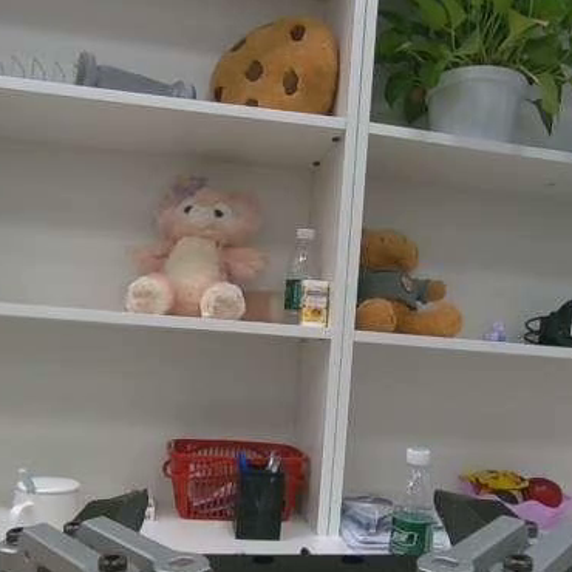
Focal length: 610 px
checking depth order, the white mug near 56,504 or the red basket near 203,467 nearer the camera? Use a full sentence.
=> In the comparison between the white mug near 56,504 and the red basket near 203,467, the closer to the camera is the white mug.
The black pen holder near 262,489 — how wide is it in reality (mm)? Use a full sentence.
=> Edge to edge, the black pen holder near 262,489 spans 73 mm.
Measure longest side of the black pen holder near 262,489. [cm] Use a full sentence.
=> The length of the black pen holder near 262,489 is about 10.8 cm.
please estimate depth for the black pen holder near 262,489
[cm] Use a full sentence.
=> The camera is separated from the black pen holder near 262,489 by 95.7 cm.
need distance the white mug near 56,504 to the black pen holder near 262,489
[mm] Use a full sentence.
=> The distance of the white mug near 56,504 from the black pen holder near 262,489 is about 313 mm.
